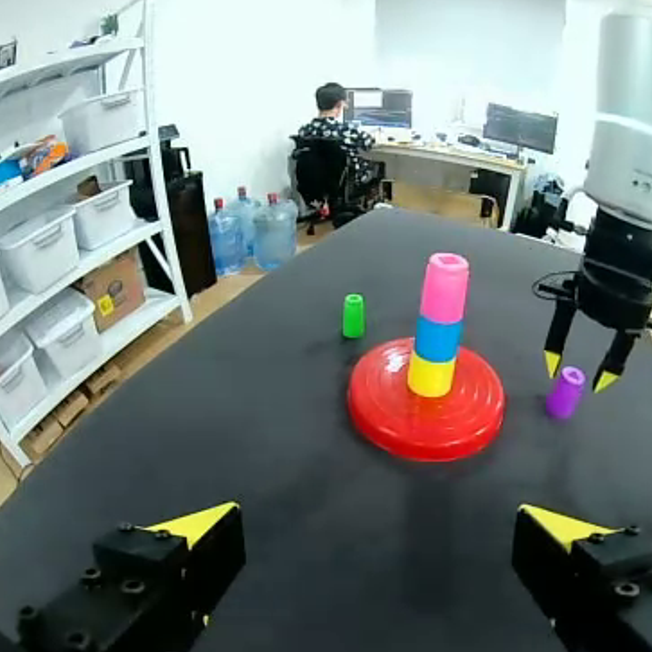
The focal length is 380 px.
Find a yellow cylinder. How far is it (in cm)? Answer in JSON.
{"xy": [428, 378], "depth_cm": 37.6}
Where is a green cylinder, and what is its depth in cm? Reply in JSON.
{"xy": [352, 302], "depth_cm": 47.5}
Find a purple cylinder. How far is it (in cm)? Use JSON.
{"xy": [568, 390], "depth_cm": 37.8}
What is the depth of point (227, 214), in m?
2.00
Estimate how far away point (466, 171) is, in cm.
270.2
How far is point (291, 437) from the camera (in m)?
0.37
